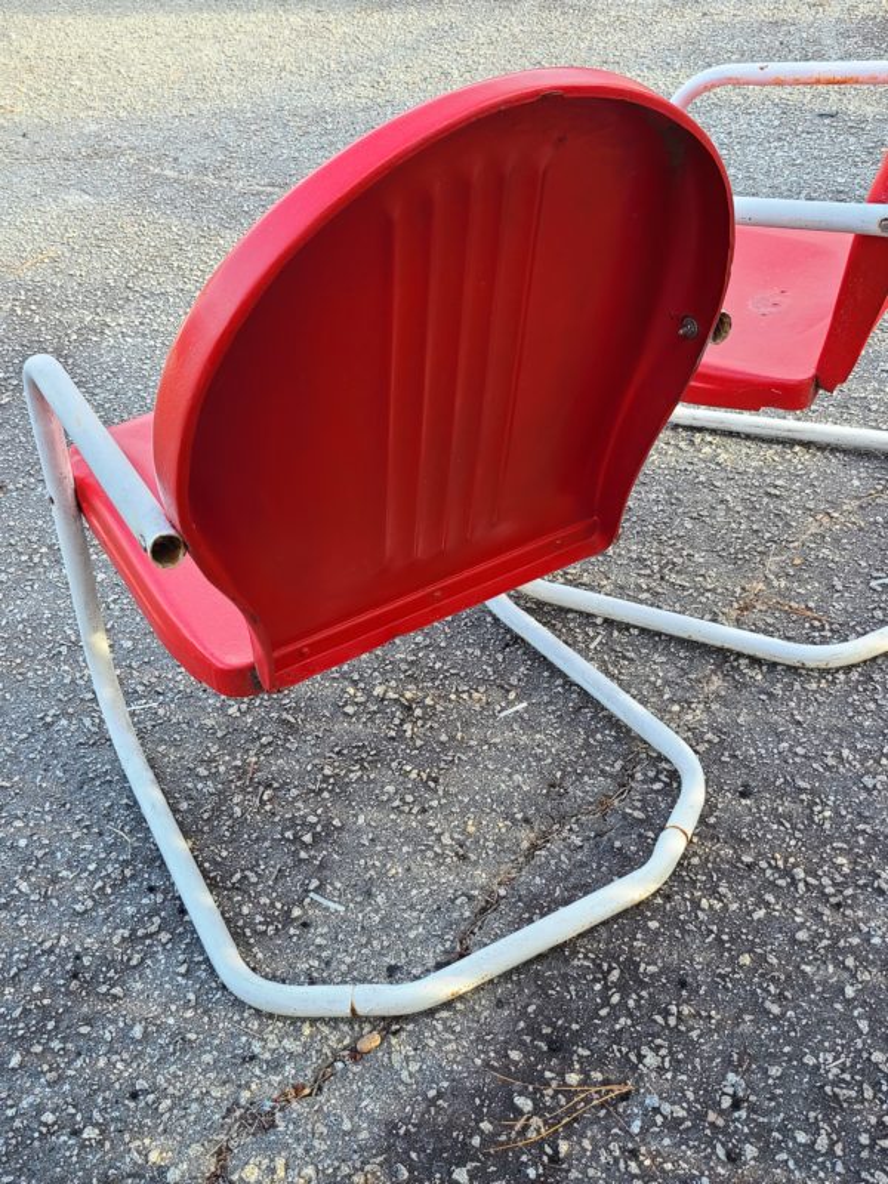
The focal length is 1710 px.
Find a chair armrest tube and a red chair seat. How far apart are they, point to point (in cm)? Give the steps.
Chair armrest tube: at (102, 458), depth ≈ 154.8 cm
Red chair seat: at (175, 586), depth ≈ 170.4 cm
Offset in the image plane ≈ 12.3 cm
Depth offset = 170.4 - 154.8 = 15.6 cm
Straight-line distance = √(offset in the image plane² + depth offset²) = √(12.3² + 15.6²) = 19.9 cm
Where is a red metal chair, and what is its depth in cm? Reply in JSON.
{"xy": [403, 425], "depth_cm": 147.5}
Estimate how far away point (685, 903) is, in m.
1.948
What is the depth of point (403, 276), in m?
1.357
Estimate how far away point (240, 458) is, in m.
1.403
